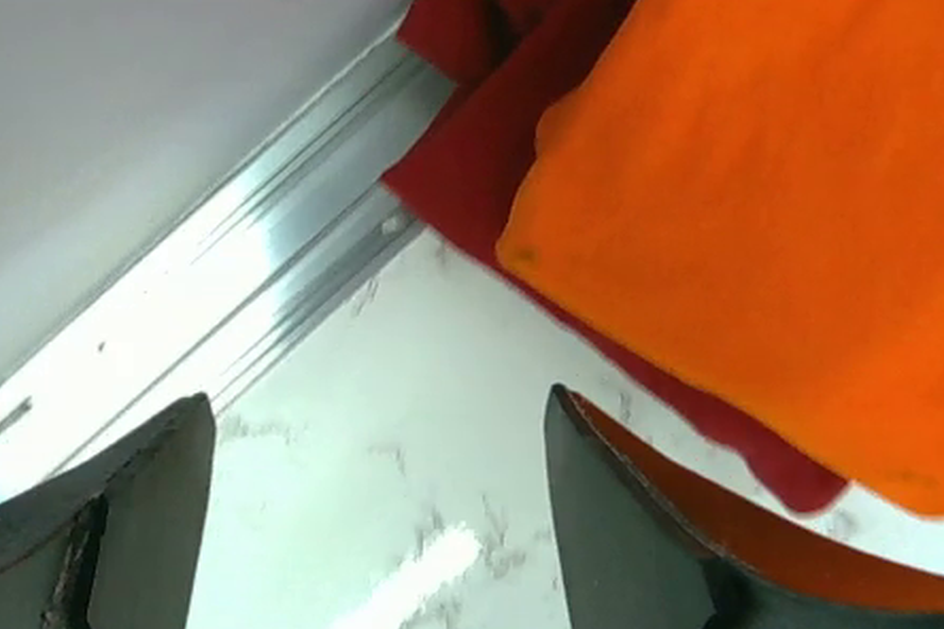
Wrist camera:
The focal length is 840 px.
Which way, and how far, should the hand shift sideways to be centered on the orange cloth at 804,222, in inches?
4.5in right
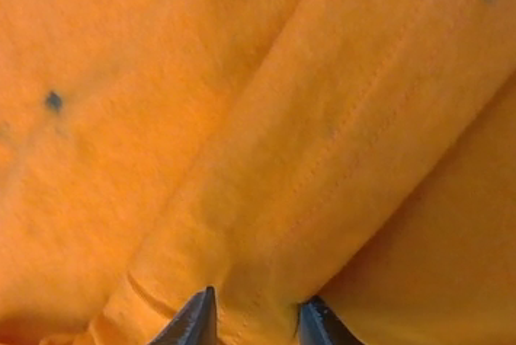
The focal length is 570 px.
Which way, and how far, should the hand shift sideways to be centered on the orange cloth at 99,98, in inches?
1.7in left
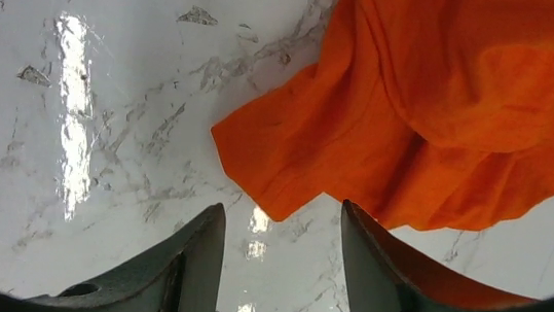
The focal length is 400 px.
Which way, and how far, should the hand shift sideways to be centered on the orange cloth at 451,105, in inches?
2.7in right
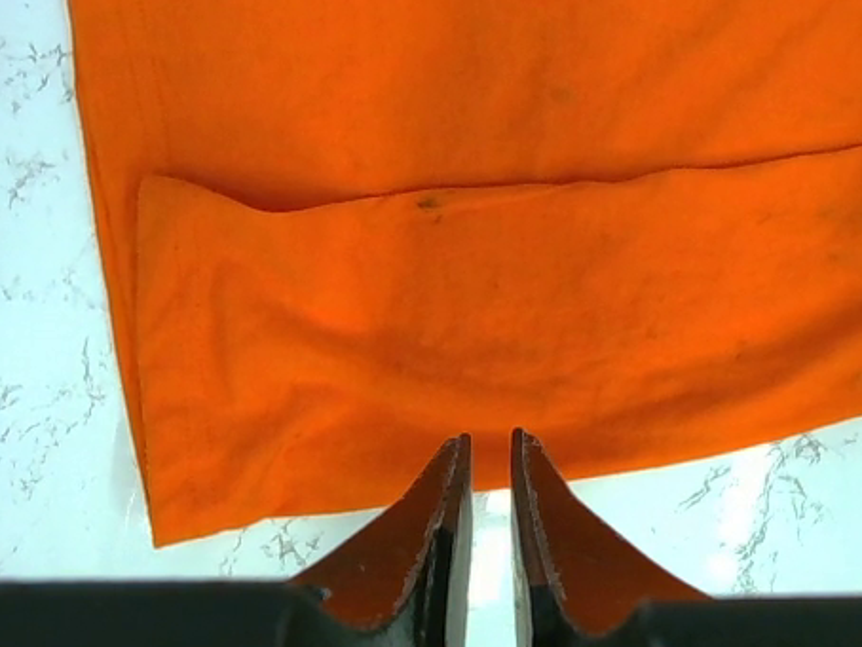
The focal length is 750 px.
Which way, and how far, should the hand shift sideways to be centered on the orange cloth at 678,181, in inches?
2.8in right
